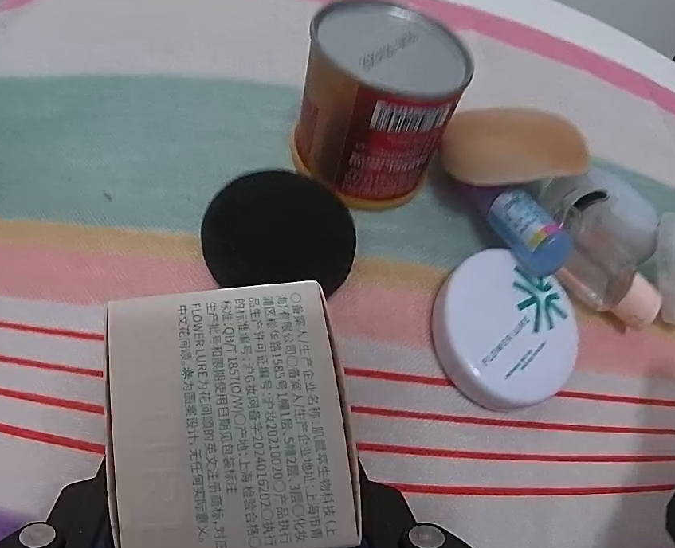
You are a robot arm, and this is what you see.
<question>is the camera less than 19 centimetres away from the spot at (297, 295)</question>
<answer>yes</answer>
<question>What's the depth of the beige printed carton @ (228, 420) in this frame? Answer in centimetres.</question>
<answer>7.8 centimetres</answer>
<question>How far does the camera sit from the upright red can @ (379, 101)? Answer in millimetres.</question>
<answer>142 millimetres</answer>
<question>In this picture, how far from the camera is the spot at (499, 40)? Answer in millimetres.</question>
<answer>270 millimetres</answer>
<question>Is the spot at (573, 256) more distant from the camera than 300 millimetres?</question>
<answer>no</answer>
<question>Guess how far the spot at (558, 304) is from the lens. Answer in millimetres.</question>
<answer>168 millimetres</answer>
